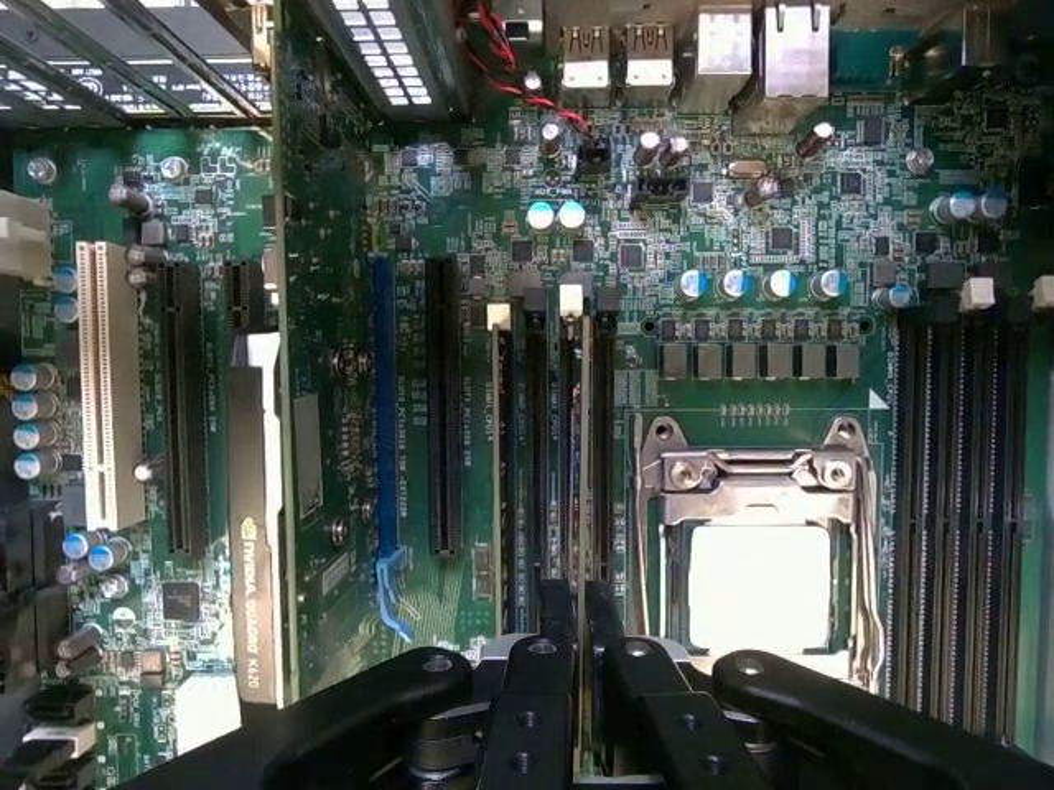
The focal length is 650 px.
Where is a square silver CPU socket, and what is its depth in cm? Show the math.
Location: (761, 553)
Endpoints: (689, 589), (830, 589)
Size in pixels = 830 − 689 = 141 px
Physical size ≈ 4.3 cm
Depth = focal length × physical size ÷ size in pixels = 650 × 4.3 ÷ 141 = 19.8 cm
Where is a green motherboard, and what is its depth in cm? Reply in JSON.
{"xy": [741, 216], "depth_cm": 19.7}
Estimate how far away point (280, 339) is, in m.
0.13
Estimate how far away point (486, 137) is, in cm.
19.8
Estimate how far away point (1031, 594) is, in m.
0.20
